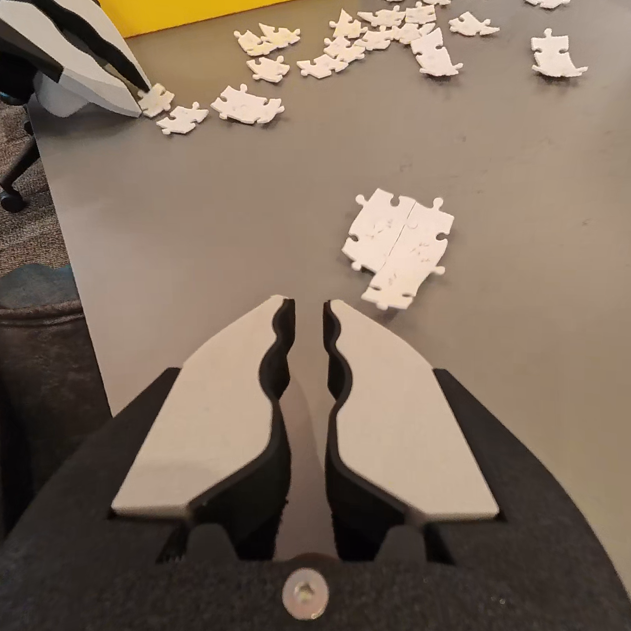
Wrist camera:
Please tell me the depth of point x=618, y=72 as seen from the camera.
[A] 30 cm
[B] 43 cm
[A]
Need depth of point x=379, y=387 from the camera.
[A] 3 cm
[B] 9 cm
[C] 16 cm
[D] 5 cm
[B]
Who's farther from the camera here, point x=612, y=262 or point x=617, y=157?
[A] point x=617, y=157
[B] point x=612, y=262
[A]
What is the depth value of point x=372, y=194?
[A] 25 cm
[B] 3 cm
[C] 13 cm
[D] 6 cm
[A]
